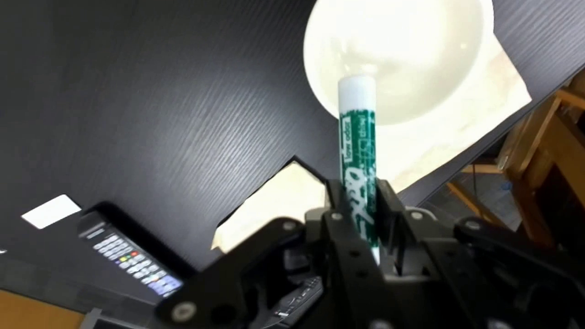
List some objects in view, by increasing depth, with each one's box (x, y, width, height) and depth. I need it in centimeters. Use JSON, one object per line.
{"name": "white bowl", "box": [303, 0, 190, 125], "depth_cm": 28.3}
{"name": "beige napkin", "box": [212, 36, 319, 216], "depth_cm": 35.3}
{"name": "black remote control", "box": [78, 208, 105, 89], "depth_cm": 39.5}
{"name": "white card", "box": [21, 194, 60, 35], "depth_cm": 39.6}
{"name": "wooden chair", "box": [447, 72, 138, 175], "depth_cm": 122.1}

